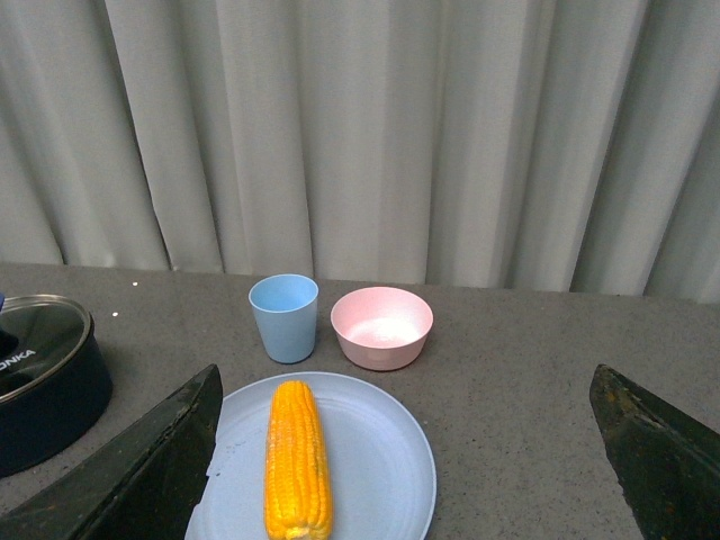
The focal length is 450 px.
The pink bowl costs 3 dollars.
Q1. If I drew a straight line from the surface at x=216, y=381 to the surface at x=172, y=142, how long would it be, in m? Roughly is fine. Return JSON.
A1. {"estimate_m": 0.56}

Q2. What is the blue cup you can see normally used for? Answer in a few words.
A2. holding drinks

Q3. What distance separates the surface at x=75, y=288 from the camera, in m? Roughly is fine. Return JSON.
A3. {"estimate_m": 0.66}

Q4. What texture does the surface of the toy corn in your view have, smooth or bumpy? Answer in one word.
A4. Bumpy

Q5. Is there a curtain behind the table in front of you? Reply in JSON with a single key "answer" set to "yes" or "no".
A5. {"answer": "yes"}

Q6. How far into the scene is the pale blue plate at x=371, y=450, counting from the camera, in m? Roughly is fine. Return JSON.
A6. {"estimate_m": 0.41}

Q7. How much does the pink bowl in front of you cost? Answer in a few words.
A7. 3 dollars

